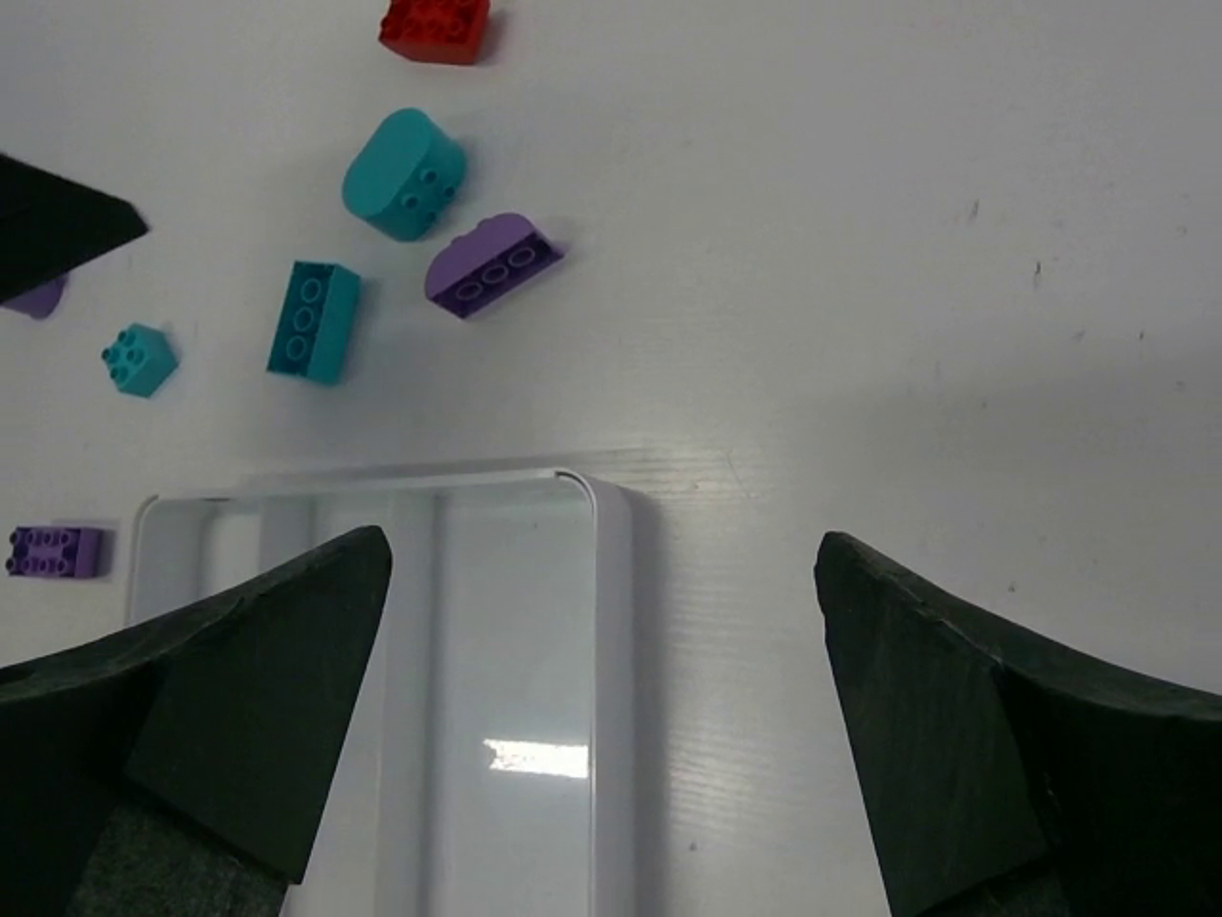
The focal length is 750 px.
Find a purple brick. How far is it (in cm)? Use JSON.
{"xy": [503, 253], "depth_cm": 34.8}
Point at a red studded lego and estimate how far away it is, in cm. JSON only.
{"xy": [422, 29], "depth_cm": 40.7}
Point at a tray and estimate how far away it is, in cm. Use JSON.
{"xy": [482, 797], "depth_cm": 33.9}
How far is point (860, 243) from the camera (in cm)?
31.9
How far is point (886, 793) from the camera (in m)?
0.109
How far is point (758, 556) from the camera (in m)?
0.314
